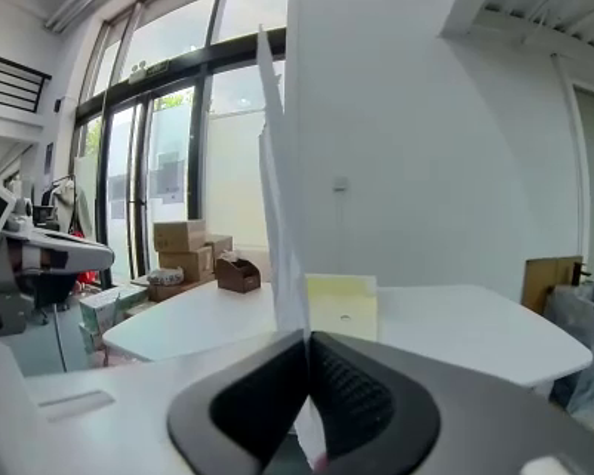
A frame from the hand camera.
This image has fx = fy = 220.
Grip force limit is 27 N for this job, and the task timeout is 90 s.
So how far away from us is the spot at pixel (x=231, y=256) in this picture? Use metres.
0.91
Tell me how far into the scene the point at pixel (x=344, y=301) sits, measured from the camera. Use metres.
0.73
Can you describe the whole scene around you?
You are in a bright, white-walled room with tall, dark-framed windows and glass doors on the left. Your gripper holds a thin white sheet, seen nearly edge-on, in front of a white table with a pale yellow item and a small brown container near it. Cardboard boxes are stacked by the windows, and part of a white machine is visible at the left edge.
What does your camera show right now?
A black gripper is holding a thin white sheet upright in front of a white table in a bright room with tall windows.
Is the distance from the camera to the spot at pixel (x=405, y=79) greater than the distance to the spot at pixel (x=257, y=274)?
Yes
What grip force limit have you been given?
27 N
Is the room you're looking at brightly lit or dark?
Brightly lit, with daylight
